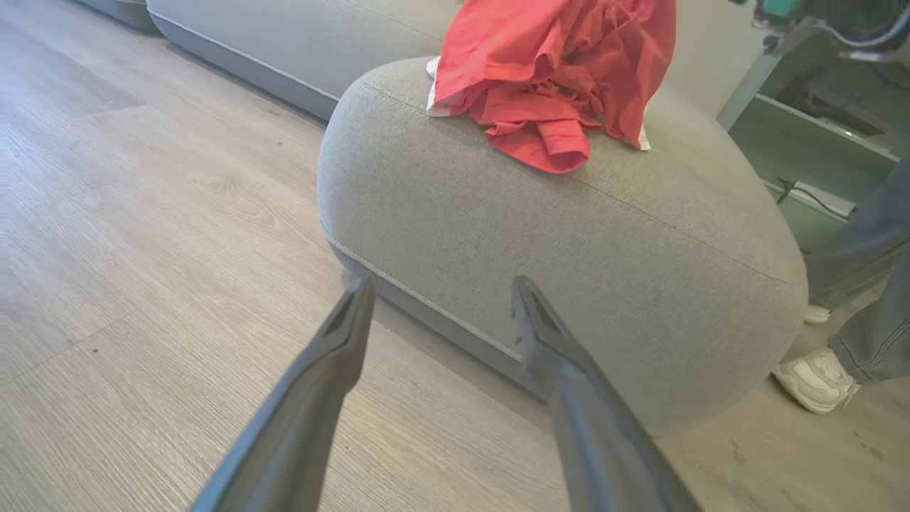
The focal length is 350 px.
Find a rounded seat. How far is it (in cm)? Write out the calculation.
Pixel: (569, 248)
Endpoints: (326, 128), (800, 316)
Size in the image = sqrt((800 - 326)^2 + (316 - 128)^2) = 510 px
Real size ≈ 54.7 cm
Depth = focal length * real size / size in the image = 350 * 54.7 / 510 = 37.5 cm
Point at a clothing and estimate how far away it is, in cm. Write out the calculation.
Pixel: (547, 70)
Endpoints: (432, 87), (659, 87)
Size in the image = 659 - 432 = 227 px
Real size ≈ 22.7 cm
Depth = focal length * real size / size in the image = 350 * 22.7 / 227 = 35.0 cm
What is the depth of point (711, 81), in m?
1.385
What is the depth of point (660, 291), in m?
0.325
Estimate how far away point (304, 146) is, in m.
0.923
